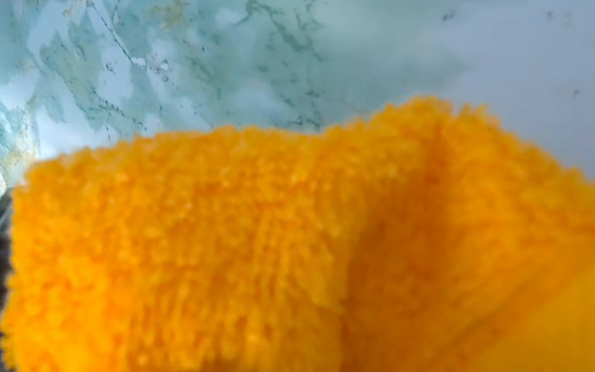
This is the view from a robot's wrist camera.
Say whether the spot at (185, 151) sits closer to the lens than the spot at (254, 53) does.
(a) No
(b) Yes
b
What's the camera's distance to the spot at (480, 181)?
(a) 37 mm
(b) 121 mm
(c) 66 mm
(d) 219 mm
c
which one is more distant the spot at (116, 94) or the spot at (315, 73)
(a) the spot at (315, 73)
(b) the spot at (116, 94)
b
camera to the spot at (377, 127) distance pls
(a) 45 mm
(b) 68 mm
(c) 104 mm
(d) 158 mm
b
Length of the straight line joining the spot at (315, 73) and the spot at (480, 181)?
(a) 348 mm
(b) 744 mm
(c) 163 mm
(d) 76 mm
d
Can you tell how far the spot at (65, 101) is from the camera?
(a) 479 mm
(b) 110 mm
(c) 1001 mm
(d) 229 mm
d
